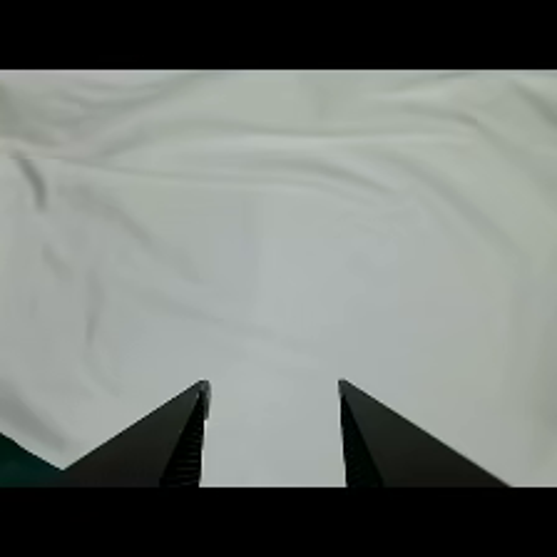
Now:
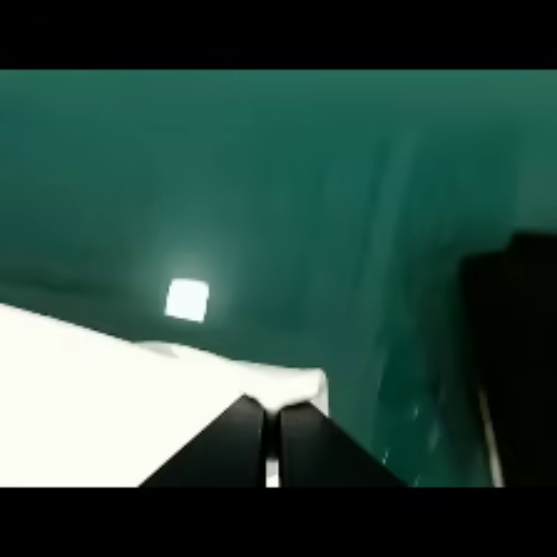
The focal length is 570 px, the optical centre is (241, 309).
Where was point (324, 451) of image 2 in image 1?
on the gripper
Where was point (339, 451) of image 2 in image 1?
on the gripper
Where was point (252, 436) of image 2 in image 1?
on the gripper
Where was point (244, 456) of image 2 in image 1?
on the gripper
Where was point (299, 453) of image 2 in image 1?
on the gripper
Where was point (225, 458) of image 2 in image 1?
on the gripper
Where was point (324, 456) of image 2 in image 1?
on the gripper
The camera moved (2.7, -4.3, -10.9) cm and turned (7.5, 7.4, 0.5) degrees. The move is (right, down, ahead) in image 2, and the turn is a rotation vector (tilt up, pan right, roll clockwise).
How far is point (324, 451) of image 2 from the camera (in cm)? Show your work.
In image 1: it moves with the camera, so can't triangulate
Depth: about 11.8 cm
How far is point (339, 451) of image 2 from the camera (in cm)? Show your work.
In image 1: it moves with the camera, so can't triangulate
Depth: about 11.7 cm
